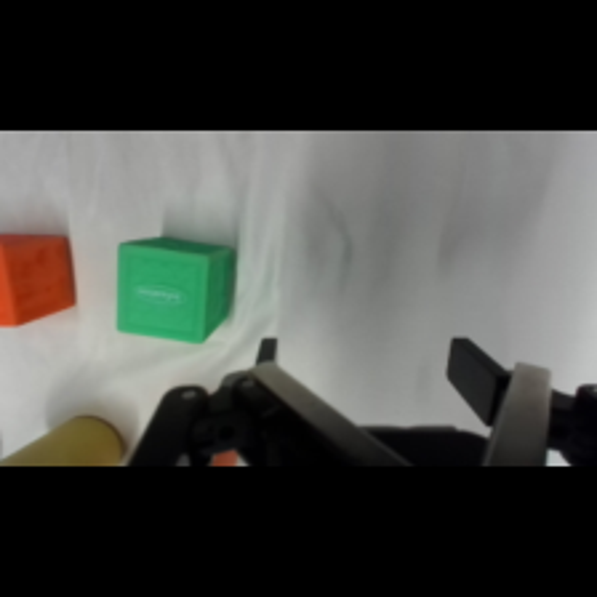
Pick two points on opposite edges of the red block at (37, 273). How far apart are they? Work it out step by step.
Actual size ~ 5.7 cm
Opposite edges: (37, 235), (37, 318)
Size in the image = 318 - 235 = 83 px
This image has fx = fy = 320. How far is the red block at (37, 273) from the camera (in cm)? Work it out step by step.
Depth = focal length * actual size / size in the image = 320 * 5.7 / 83 = 22.0 cm
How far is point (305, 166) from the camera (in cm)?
21.7
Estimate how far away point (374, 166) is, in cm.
21.4
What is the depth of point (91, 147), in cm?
22.5
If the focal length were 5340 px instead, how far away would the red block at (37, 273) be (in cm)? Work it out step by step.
Depth = focal length * actual size / size in the image = 5340 * 5.7 / 83 = 366.7 cm
